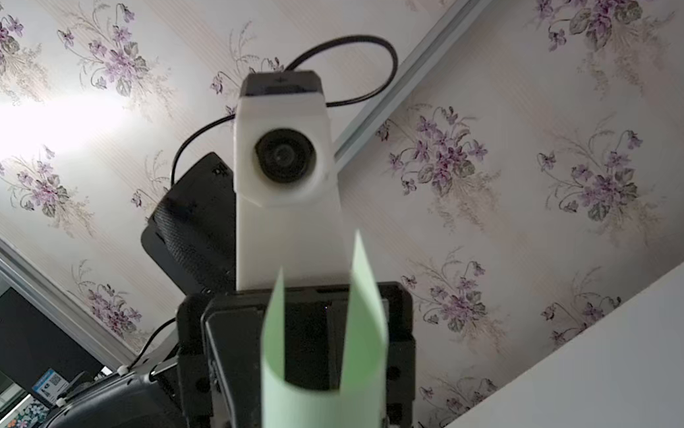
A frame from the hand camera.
Query: Is the point at <451, 314> further back in the scene than the point at <623, 82>?
Result: Yep.
Query: What's the depth of the point at <551, 192> in this frame?
Result: 615mm.
Query: Compute the depth of the point at <519, 258> in camera coordinates.
Result: 640mm.
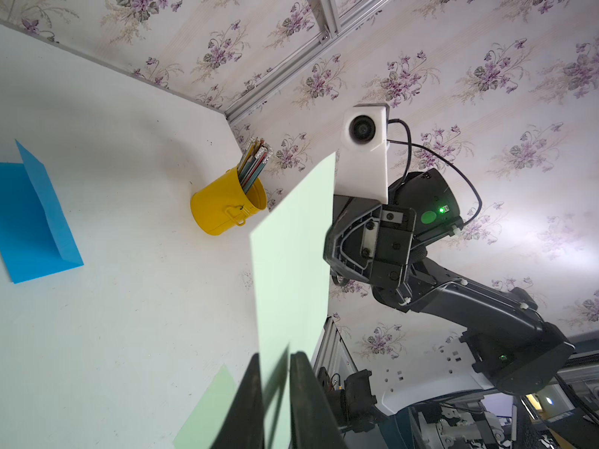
Query: Is the point at <191, 282> further back in the scene than the point at <110, 199>?
Result: Yep.
Query: What's the depth of the point at <438, 161> in this frame?
Result: 758mm.
Query: Compute the depth of the point at <23, 296> in camera coordinates.
Result: 213mm.
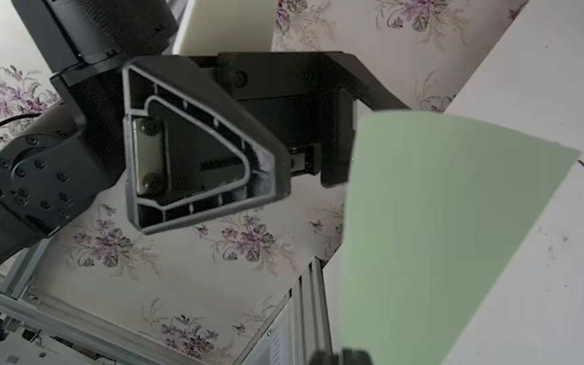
Query: Is the point at <60, 270> further back in the scene than the point at <40, 187>?
Result: Yep.
Query: What's the depth of the point at <456, 335> in this frame?
Result: 115mm.
Query: Compute the depth of the point at <3, 337> in camera coordinates.
Result: 431mm.
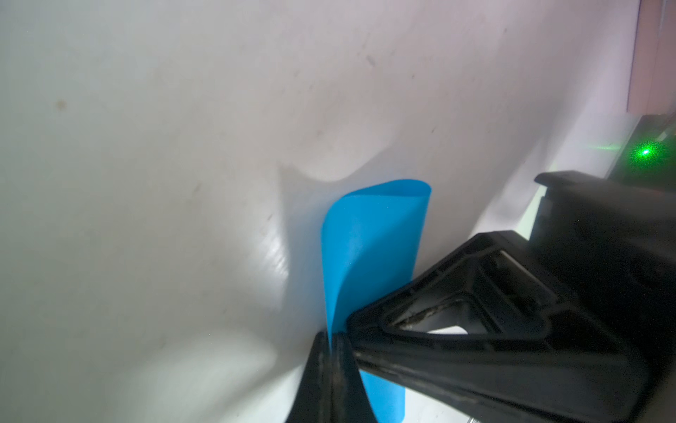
Query: What's the depth of the point at <476, 56> in this frame?
Result: 92mm.
Query: Compute the depth of the point at <313, 228> in camera coordinates.
Result: 77mm.
